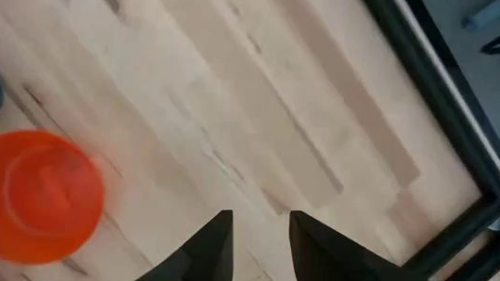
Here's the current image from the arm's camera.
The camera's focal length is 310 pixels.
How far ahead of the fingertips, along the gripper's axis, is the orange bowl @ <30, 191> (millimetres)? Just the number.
179
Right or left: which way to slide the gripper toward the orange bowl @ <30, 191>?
left
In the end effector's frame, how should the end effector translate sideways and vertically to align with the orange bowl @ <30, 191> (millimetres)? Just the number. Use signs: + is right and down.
[-212, 71]
